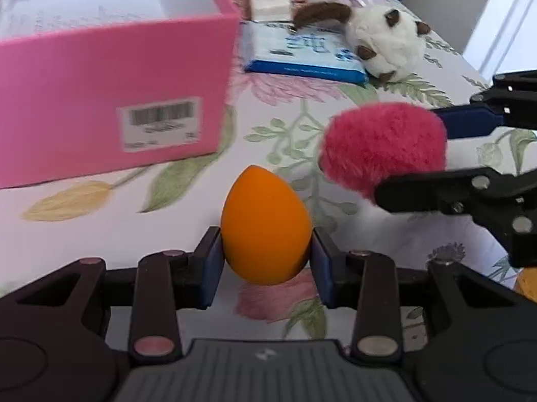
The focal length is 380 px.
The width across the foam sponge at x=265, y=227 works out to 36 millimetres.
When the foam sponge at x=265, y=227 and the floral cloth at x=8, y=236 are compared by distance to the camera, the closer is the foam sponge.
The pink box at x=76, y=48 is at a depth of 169 millimetres.
